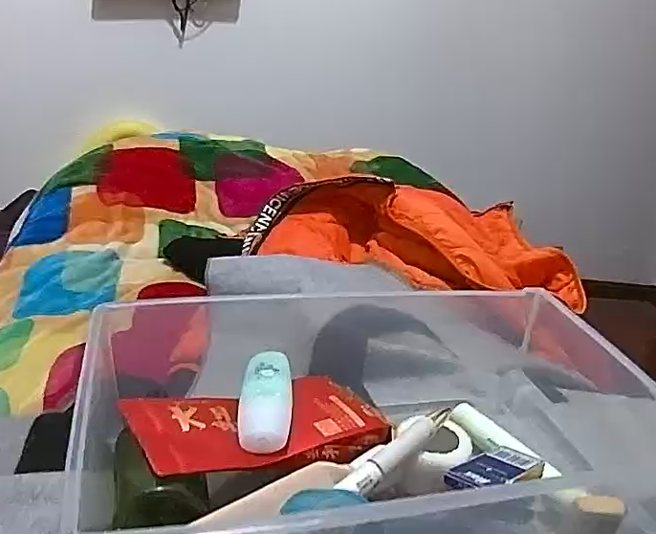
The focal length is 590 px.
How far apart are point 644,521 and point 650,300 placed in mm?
2582

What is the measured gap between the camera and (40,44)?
1487mm

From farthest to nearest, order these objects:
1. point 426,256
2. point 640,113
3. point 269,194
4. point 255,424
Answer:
point 640,113
point 269,194
point 426,256
point 255,424

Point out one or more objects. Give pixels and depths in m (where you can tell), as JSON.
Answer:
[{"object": "blue box", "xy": [495, 468]}, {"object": "orange jacket", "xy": [444, 239], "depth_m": 0.580}, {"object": "clear plastic bin", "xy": [635, 392]}, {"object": "white pen", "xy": [397, 455], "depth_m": 0.249}, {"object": "pale mint tube", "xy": [265, 400], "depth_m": 0.261}, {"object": "patchwork quilt", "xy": [120, 211], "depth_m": 0.789}]

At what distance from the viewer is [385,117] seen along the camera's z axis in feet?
6.079

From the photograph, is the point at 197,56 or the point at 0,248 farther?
the point at 197,56

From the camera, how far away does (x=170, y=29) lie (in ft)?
5.174

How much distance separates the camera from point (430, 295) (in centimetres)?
32.3

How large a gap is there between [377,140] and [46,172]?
103.9cm

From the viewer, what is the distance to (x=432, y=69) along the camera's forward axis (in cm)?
181.1

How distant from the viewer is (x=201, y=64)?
1648 mm

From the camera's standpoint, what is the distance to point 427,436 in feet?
0.857

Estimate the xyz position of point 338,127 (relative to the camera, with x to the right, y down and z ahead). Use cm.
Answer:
(2.9, -44.4, 183.1)

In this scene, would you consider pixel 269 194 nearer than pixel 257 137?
Yes

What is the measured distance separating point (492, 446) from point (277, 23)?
1605 millimetres

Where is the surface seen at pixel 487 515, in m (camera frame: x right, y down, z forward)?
(0.053, 0.080, 0.176)

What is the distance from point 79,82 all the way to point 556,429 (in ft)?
5.434

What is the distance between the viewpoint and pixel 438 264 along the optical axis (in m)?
0.578
